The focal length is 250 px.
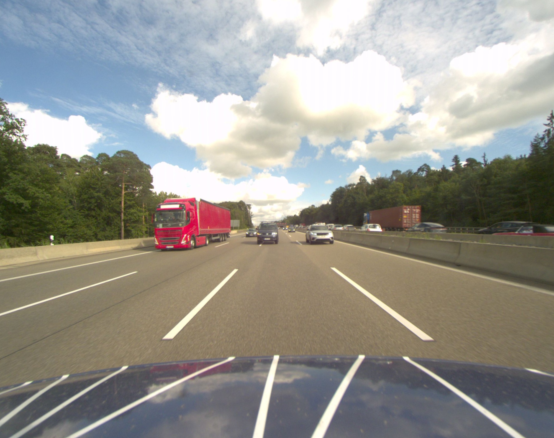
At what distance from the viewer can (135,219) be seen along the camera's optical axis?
59347 millimetres

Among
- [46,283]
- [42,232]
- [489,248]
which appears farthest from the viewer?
[42,232]

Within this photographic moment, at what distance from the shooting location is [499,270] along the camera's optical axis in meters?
7.21

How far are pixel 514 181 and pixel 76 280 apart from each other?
235ft

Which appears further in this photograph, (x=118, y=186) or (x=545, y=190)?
(x=118, y=186)

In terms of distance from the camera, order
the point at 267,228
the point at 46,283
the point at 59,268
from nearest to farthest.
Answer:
the point at 46,283, the point at 59,268, the point at 267,228

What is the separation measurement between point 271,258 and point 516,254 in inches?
374

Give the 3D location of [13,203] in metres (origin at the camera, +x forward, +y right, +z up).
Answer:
(36.24, -37.77, 2.17)

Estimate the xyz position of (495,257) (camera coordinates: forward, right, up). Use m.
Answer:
(7.48, 6.50, -1.17)

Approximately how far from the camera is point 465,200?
208ft

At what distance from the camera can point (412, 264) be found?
993 cm

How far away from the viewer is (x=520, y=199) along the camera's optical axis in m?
47.6

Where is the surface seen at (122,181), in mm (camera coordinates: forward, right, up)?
(55358, -33788, 8019)

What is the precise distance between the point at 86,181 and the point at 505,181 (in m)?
88.8

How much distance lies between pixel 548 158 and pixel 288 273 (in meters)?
60.8

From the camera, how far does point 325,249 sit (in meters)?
16.9

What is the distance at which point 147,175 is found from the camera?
6255 cm

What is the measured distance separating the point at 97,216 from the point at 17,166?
2427 cm

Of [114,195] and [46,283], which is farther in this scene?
[114,195]

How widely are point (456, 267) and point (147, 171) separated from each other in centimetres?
7524

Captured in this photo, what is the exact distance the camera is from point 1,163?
32332 mm

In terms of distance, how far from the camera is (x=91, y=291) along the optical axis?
705 centimetres

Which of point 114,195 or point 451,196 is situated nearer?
point 114,195
